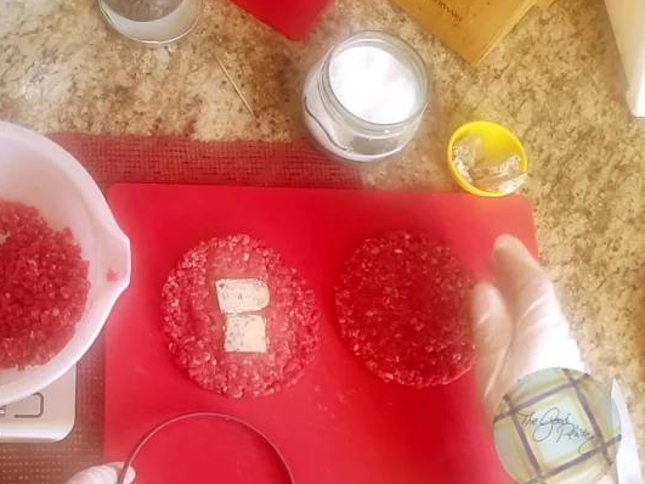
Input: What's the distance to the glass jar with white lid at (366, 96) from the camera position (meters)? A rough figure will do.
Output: 0.93 meters
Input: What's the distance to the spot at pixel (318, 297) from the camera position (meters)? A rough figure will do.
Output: 0.93 meters
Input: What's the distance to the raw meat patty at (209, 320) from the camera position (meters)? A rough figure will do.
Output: 0.90 meters
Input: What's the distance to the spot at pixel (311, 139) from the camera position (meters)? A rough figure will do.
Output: 0.97 meters
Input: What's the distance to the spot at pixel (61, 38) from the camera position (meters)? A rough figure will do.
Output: 0.98 meters
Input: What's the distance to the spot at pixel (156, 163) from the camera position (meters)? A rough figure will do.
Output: 0.95 meters
